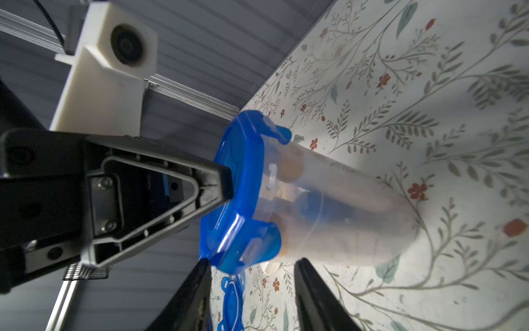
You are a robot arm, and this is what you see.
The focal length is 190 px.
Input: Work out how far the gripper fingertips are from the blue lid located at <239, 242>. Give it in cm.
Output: approximately 2.3 cm
